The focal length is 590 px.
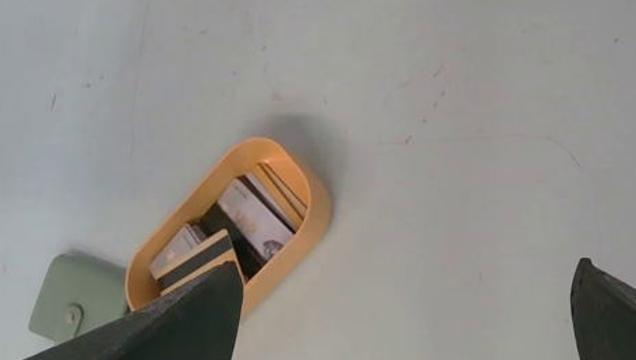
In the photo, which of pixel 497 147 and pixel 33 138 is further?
pixel 33 138

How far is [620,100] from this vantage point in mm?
405

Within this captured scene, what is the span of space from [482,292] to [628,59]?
0.204m

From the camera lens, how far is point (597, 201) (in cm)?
39.7

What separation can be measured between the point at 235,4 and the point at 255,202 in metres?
0.210

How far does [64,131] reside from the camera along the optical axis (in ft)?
2.200

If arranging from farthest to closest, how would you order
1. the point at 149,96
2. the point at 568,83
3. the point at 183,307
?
the point at 149,96, the point at 568,83, the point at 183,307

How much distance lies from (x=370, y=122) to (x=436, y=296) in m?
0.157

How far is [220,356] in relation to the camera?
13.7cm

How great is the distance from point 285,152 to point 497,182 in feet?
0.551

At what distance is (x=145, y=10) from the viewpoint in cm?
65.6

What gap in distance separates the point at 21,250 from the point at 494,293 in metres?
0.497

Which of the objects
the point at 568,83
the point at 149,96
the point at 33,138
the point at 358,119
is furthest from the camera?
the point at 33,138

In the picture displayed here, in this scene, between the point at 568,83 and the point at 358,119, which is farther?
the point at 358,119

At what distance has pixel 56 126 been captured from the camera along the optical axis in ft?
2.227

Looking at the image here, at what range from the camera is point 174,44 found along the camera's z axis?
0.626 meters

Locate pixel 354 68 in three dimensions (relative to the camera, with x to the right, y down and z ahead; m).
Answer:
(0.033, -0.096, 0.519)

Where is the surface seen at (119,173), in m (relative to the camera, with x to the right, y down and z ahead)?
(-0.193, -0.005, 0.620)

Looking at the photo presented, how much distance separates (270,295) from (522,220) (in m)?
0.219

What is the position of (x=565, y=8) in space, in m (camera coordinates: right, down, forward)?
(0.193, -0.134, 0.441)

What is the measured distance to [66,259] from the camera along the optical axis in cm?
61.0

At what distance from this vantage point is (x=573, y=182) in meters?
0.407
